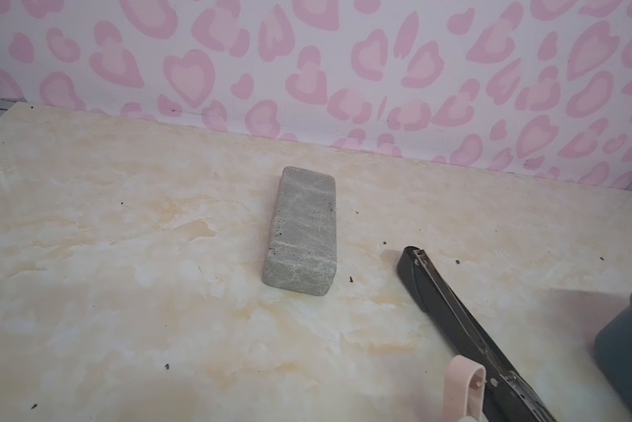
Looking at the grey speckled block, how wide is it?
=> around 2.6 inches
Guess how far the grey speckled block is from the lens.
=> around 12.1 inches
